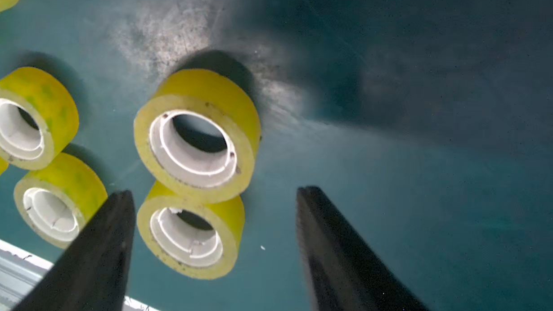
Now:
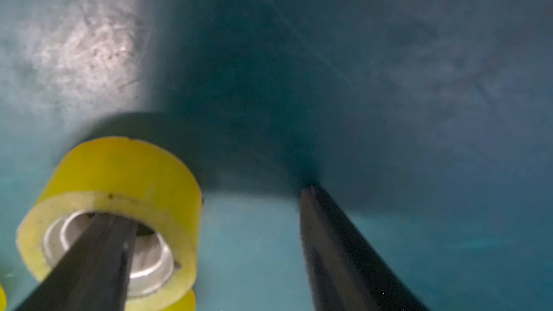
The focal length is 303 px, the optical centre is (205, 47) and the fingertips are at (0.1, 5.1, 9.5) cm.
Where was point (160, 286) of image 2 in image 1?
[220, 184]
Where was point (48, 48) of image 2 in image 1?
[153, 22]
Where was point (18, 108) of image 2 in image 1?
[130, 61]
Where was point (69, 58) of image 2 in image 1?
[165, 29]
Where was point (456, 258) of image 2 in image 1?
[472, 235]
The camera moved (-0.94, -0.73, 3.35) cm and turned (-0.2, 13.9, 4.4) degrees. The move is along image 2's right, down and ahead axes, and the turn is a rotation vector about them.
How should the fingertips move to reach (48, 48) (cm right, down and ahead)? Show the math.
Match in image 1: (153, 22)
Lens distortion: small, but non-square pixels can throw off triangulation
Depth by eye ~ 7.9 cm
Right of the camera = (x - centre x) * depth / focal length = (48 - 205) * 7.9 / 303 = -4.1 cm
Down from the camera = (y - centre y) * depth / focal length = (48 - 47) * 7.9 / 303 = 0.0 cm
Offset = (right, down, depth) - fingertips = (-4.1, 0.0, 7.9) - (0.1, 5.1, 9.5) = (-4.2, -5.1, -1.6) cm
Between the fingers? no
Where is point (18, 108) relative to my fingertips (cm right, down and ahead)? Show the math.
Match in image 1: (130, 61)
Lens distortion: small
Corrected for the turn = (130, 61) rotated by (0.2, -13.9, -4.4) degrees = (47, 71)
Disparity in y = 71 - 108 = -37 px
Pixels from centre = 71 - 47 = 24 px
Depth = (focal length * move down - pixels from centre * move ahead) / disparity = (303 * (-0.73) - 24 * 3.35) / (-37) = (-221.19 - 80.4) / (-37) = -301.59 / (-37) = 8.2 cm
Right of the camera = (x - centre x) * depth / focal length = (18 - 205) * 8.2 / 303 = -5.1 cm
Down from the camera = (y - centre y) * depth / focal length = (108 - 47) * 8.2 / 303 = 1.7 cm
Offset = (right, down, depth) - fingertips = (-5.1, 1.7, 8.2) - (0.1, 5.1, 9.5) = (-5.2, -3.4, -1.3) cm
Between the fingers? no
